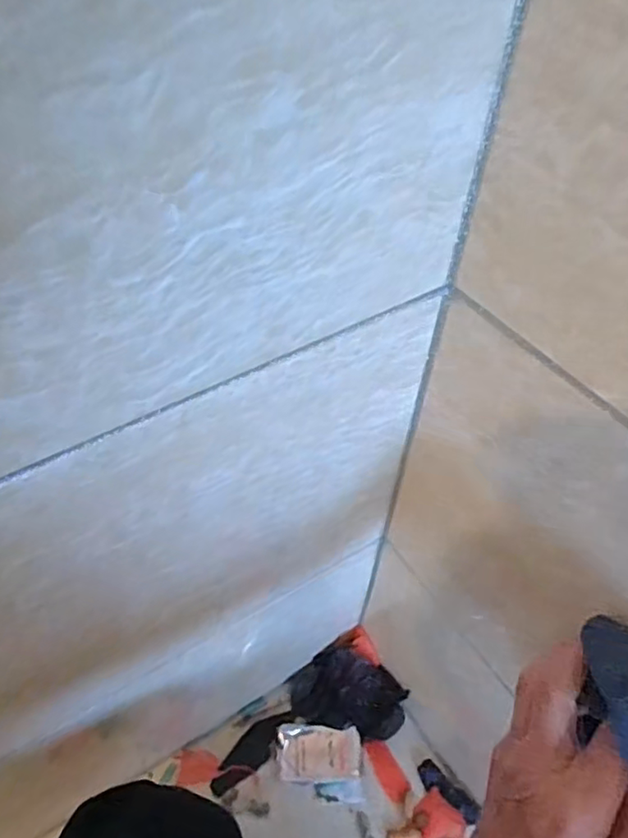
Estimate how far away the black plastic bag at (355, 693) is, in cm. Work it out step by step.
Opposite edges: (286, 682), (404, 719)
Physical span ≈ 15.2 cm
Span in the image = √((404 − 286)² + (719 − 682)²) = 124 px
Focal length ≈ 590 px
Depth = focal length × physical span / span in the image = 590 × 15.2 / 124 = 72.3 cm
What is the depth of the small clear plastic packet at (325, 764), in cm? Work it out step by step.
Opposite edges: (276, 763), (362, 763)
Physical span ≈ 10.1 cm
Span in the image = 362 − 276 = 86 px
Depth = focal length × physical span / span in the image = 590 × 10.1 / 86 = 69.3 cm
